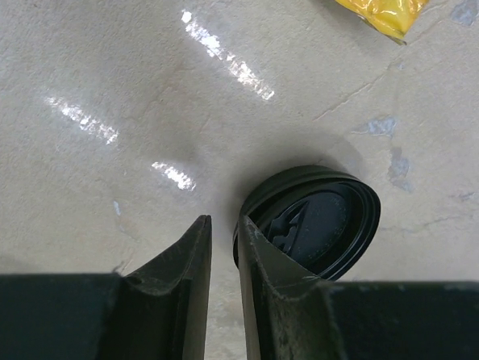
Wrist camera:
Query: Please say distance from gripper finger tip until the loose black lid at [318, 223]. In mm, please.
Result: 74 millimetres
